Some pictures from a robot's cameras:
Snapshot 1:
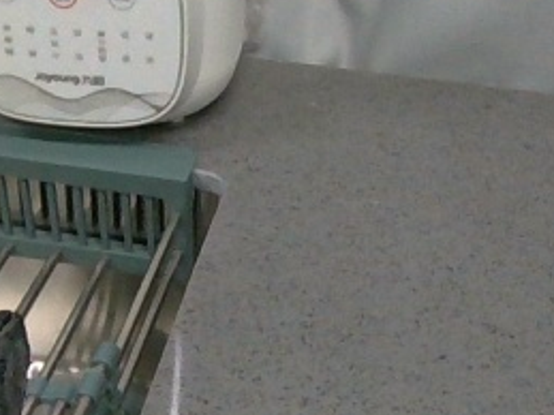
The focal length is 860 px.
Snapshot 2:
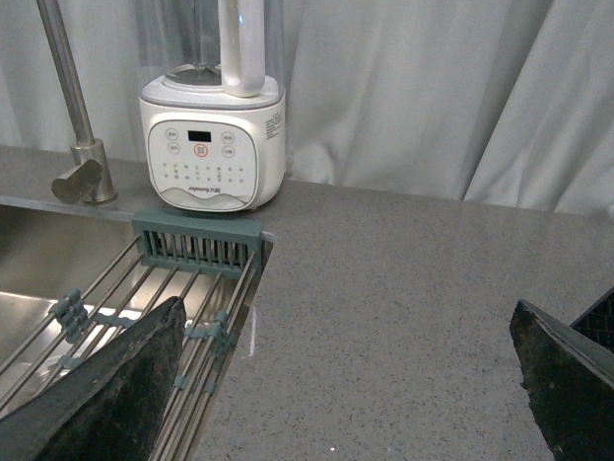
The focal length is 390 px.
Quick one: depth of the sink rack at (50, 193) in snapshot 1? The z-distance from the camera to the sink rack at (50, 193) in snapshot 1 is 23.1 inches.
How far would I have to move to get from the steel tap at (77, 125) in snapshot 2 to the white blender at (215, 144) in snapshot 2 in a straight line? A straight line from the steel tap at (77, 125) in snapshot 2 to the white blender at (215, 144) in snapshot 2 would be 8.5 inches long.
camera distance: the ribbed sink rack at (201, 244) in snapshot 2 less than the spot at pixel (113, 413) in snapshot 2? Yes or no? No.
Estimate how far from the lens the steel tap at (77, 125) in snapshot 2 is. The distance from the camera to the steel tap at (77, 125) in snapshot 2 is 22.2 inches.
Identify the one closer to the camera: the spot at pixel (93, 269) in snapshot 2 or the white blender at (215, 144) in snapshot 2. Comparing how far the spot at pixel (93, 269) in snapshot 2 and the white blender at (215, 144) in snapshot 2 are from the camera, the nearer is the white blender at (215, 144) in snapshot 2.
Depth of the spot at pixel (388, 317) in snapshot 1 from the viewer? The z-distance from the camera to the spot at pixel (388, 317) in snapshot 1 is 18.3 inches.
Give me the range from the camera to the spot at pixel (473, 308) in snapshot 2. The spot at pixel (473, 308) in snapshot 2 sits 18.2 inches from the camera.
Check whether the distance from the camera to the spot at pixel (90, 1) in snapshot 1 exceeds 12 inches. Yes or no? Yes.
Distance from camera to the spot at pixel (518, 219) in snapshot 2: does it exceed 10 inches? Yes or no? Yes.
